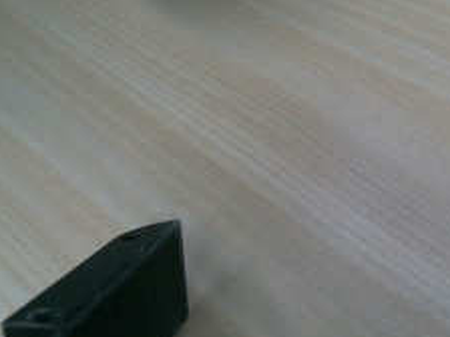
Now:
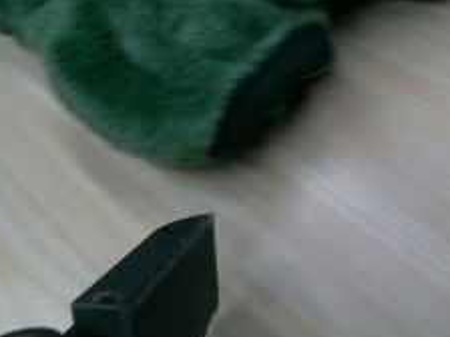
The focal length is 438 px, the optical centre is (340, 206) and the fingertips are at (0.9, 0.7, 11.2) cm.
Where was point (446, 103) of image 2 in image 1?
[411, 102]
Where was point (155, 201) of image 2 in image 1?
[90, 204]
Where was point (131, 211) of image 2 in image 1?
[63, 217]
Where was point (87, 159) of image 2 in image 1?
[14, 161]
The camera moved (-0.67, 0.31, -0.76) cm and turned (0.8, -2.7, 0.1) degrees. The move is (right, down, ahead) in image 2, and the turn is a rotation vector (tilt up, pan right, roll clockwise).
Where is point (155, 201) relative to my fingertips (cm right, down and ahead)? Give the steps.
Same point in image 1: (90, 204)
Lens distortion: small
Without the rotation = (90, 204) rotated by (-0.8, 2.7, -0.1) degrees = (117, 210)
Parallax in x = 117 - 155 = -38 px
Pixels from centre = 117 - 340 = -223 px
Depth = (focal length · move right - pixels from centre · move ahead) / parallax = (438 · (-0.67) - (-223) · (-0.76)) / (-38) = (-293.46 - 169.48) / (-38) = -462.94 / (-38) = 12.2 cm
Right of the camera = (x - centre x) · depth / focal length = (155 - 340) · 12.2 / 438 = -5.2 cm
Down from the camera = (y - centre y) · depth / focal length = (201 - 206) · 12.2 / 438 = -0.1 cm
From the fingertips = (right, down, depth) - fingertips = (-5.2, -0.1, 12.2) - (0.9, 0.7, 11.2) = (-6.1, -0.8, 1.0) cm
Between the fingers? no
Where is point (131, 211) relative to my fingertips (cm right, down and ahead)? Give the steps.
Same point in image 1: (63, 217)
Lens distortion: small
Without the rotation = (63, 217) rotated by (-0.8, 2.7, -0.1) degrees = (91, 223)
Parallax in x = 91 - 131 = -40 px
Pixels from centre = 91 - 340 = -249 px
Depth = (focal length · move right - pixels from centre · move ahead) / parallax = (438 · (-0.67) - (-249) · (-0.76)) / (-40) = (-293.46 - 189.24) / (-40) = -482.7 / (-40) = 12.1 cm
Right of the camera = (x - centre x) · depth / focal length = (131 - 340) · 12.1 / 438 = -5.8 cm
Down from the camera = (y - centre y) · depth / focal length = (211 - 206) · 12.1 / 438 = 0.1 cm
From the fingertips = (right, down, depth) - fingertips = (-5.8, 0.1, 12.1) - (0.9, 0.7, 11.2) = (-6.7, -0.6, 0.9) cm
Between the fingers? no
